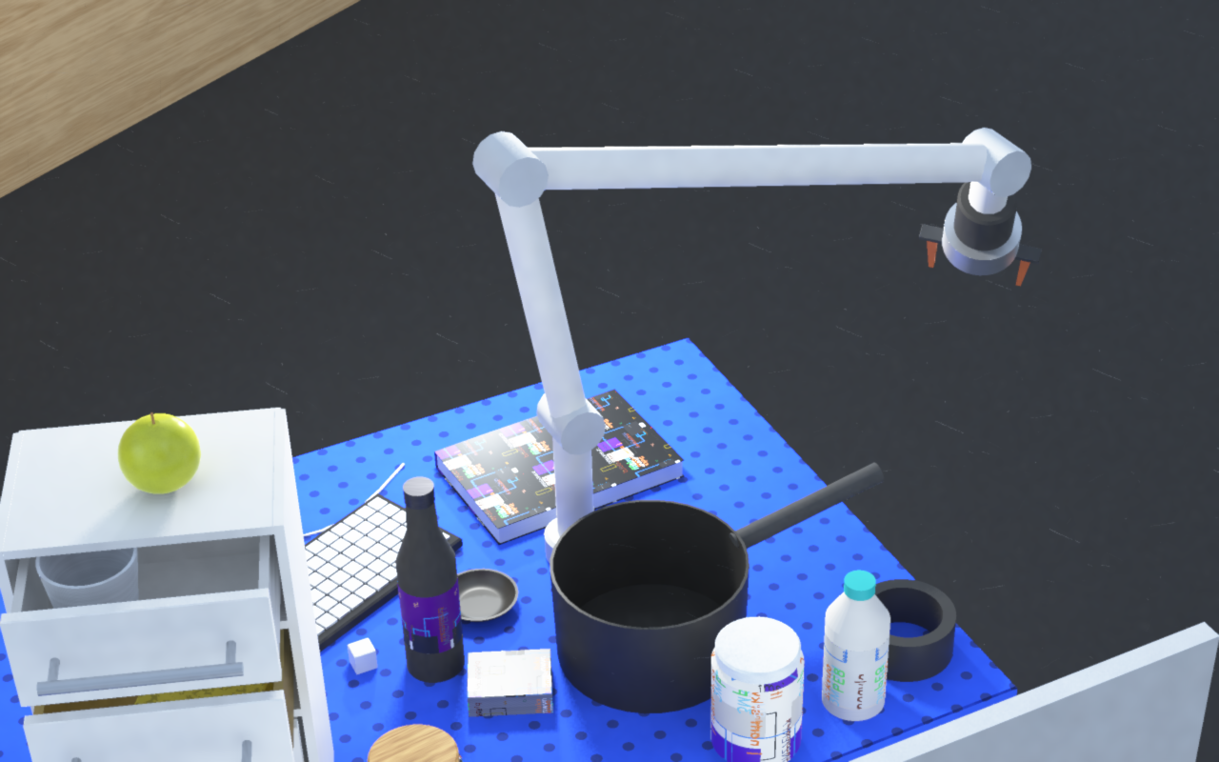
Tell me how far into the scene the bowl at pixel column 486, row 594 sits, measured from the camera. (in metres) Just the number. 2.25
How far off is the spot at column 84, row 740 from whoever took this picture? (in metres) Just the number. 1.70
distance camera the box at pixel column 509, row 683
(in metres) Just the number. 2.10
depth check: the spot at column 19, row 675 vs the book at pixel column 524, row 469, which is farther book at pixel column 524, row 469
